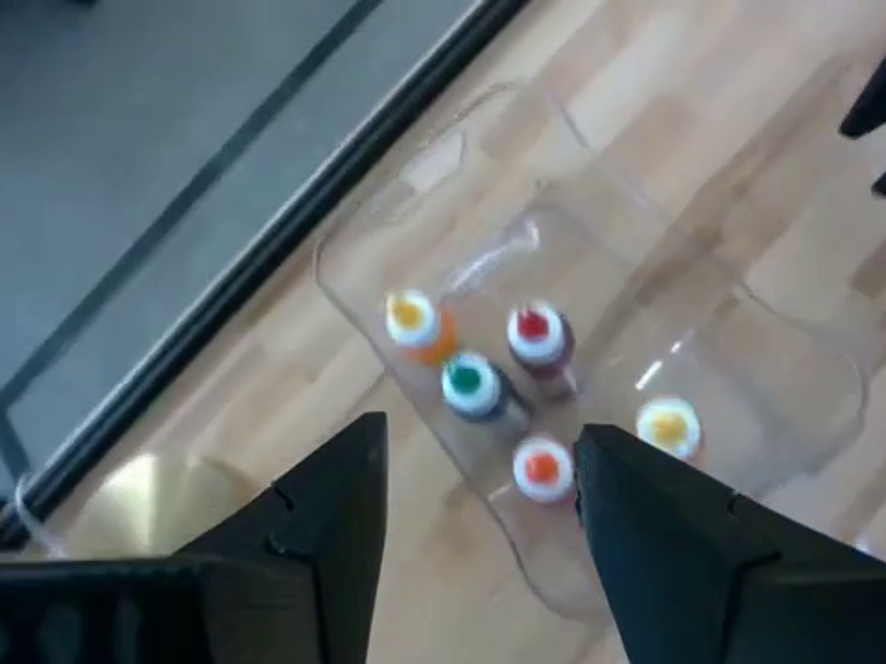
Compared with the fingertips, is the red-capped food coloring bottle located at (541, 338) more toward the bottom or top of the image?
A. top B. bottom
A

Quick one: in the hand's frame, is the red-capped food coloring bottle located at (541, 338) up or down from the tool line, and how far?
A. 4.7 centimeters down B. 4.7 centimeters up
A

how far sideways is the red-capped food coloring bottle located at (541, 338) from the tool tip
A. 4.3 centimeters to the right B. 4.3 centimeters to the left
A

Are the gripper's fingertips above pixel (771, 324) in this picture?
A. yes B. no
B

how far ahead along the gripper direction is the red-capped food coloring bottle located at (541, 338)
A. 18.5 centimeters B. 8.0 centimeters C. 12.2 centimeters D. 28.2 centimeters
A

